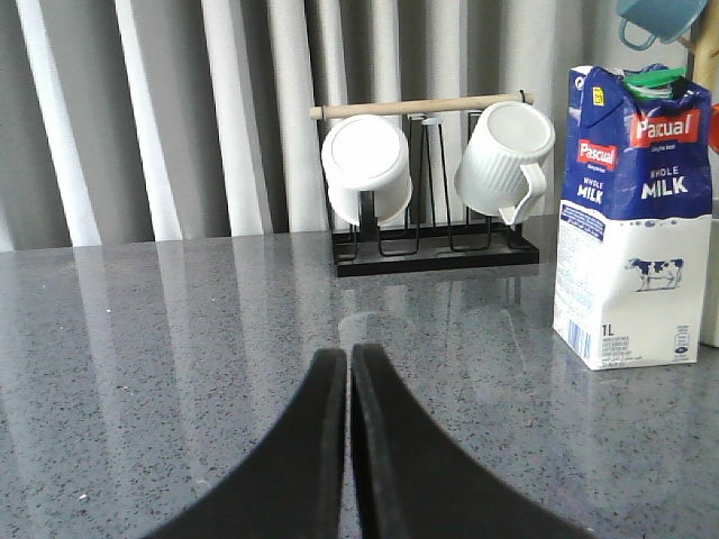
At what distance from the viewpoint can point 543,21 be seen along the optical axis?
0.71 metres

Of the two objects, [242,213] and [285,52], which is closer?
[285,52]

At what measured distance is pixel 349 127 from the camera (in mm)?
550

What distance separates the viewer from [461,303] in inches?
19.93

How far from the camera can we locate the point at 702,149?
339 mm

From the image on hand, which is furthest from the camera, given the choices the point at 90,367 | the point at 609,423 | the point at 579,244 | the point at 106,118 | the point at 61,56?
the point at 106,118

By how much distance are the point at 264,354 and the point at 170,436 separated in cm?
10.8

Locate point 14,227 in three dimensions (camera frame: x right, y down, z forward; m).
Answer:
(-0.492, -0.025, 0.790)

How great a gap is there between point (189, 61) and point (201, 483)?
0.59 m

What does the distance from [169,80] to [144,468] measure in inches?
21.48

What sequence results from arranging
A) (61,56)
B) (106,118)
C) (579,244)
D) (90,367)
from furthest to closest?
(106,118)
(61,56)
(90,367)
(579,244)

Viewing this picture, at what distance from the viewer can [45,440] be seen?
35.0cm

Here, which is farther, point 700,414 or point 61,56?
point 61,56

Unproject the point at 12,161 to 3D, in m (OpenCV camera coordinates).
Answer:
(-0.481, -0.116, 0.769)

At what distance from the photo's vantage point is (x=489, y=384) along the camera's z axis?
0.38 metres

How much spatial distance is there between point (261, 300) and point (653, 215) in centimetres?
35.2

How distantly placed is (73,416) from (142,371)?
0.06m

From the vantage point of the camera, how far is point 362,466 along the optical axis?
0.09 meters

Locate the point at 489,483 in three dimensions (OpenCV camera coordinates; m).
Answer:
(0.016, 0.029, 0.067)

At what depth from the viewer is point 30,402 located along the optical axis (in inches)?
15.57

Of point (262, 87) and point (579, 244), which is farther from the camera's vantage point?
point (262, 87)

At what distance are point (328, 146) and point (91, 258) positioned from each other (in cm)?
38.2

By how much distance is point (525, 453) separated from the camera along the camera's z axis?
31.1cm
